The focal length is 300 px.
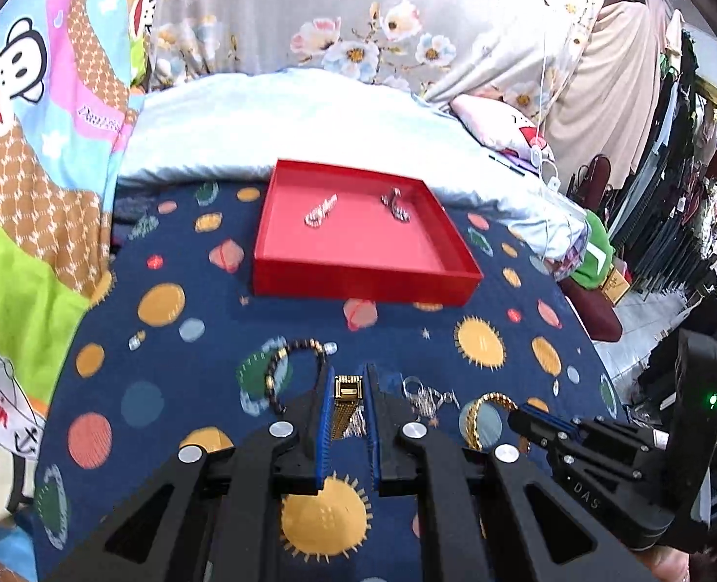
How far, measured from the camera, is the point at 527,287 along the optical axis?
1.372ft

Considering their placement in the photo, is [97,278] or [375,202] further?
[375,202]

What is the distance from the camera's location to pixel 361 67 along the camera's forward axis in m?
0.960

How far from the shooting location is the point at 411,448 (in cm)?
7.0

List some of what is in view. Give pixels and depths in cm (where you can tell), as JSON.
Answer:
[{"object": "red tray", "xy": [362, 282], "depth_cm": 29.3}, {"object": "pale bracelet", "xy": [321, 211]}, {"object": "pale blue pillow", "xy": [275, 124], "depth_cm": 55.8}, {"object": "gold watch", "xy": [348, 392], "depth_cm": 11.4}]

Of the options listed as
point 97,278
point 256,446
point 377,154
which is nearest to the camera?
point 256,446

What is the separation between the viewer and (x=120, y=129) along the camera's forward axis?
37.8 centimetres

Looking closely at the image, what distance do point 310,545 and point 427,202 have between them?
1.493ft

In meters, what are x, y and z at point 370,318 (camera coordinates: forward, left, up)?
(0.301, -0.012, -0.027)

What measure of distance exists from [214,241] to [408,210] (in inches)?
12.10

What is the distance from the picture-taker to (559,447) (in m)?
0.136

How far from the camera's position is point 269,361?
241 millimetres

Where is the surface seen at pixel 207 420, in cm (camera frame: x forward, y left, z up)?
(19.2, 11.4, -9.9)

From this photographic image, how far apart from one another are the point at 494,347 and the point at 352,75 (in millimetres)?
1163

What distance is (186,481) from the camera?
4.9cm

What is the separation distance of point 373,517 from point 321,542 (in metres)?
0.042

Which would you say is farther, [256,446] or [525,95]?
[525,95]

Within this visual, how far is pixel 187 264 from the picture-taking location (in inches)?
11.58
